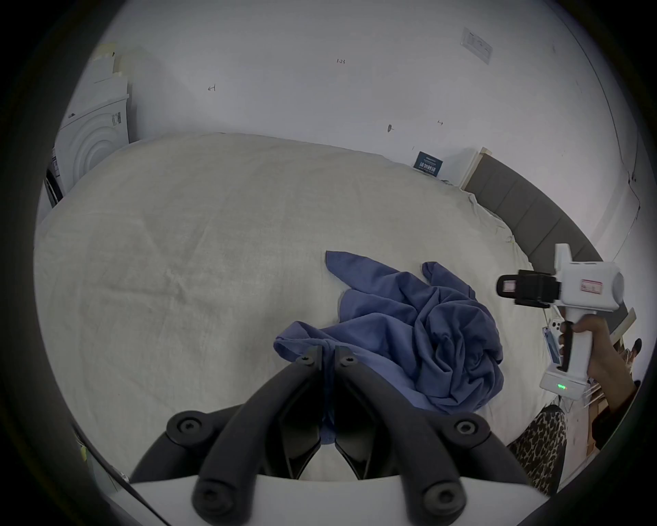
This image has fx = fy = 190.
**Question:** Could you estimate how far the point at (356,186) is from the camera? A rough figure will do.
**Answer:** 20 in or so.

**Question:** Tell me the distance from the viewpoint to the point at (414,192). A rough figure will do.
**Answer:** Estimated at 25 in.

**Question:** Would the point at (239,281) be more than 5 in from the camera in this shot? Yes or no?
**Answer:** yes

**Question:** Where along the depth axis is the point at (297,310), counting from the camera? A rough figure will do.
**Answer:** That's 9 in.

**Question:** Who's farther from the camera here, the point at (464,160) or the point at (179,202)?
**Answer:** The point at (464,160) is the more distant one.

